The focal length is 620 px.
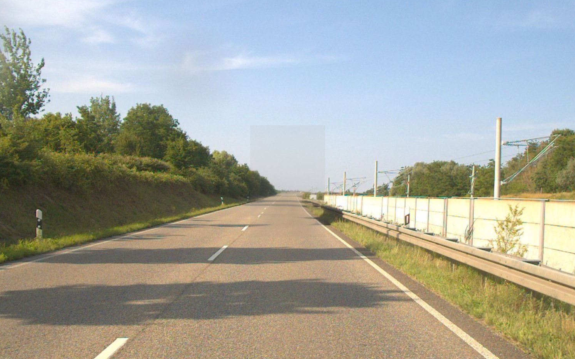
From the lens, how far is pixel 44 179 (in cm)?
2832

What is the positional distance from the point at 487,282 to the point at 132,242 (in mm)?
11939

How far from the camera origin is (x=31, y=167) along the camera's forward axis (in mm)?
25417

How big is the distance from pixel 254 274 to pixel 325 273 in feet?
4.62

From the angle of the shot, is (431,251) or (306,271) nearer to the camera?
(306,271)

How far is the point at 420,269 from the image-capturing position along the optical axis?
11.9 meters

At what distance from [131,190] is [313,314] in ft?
123

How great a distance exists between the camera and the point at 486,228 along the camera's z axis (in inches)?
1263

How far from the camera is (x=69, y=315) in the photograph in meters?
7.76

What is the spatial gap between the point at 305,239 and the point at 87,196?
14548 millimetres

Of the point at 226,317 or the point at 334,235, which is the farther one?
the point at 334,235

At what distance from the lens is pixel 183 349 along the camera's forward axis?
6.27m

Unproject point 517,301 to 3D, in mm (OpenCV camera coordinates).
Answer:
(3116, 1575, 8385)

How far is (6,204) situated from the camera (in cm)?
2249

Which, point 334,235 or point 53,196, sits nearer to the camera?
point 334,235

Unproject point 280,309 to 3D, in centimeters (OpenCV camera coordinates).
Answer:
(-9, 165, 831)

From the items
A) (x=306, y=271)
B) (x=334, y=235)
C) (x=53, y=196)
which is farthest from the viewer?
(x=53, y=196)

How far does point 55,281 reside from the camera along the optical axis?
10.6 m

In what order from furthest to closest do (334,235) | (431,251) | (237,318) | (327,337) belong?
(334,235)
(431,251)
(237,318)
(327,337)

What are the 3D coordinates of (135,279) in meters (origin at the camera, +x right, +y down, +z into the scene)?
(-2.69, 1.69, 11.10)

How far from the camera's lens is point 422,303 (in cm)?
892

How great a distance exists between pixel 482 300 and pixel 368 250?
8.99 m

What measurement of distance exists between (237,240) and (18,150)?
10793 millimetres
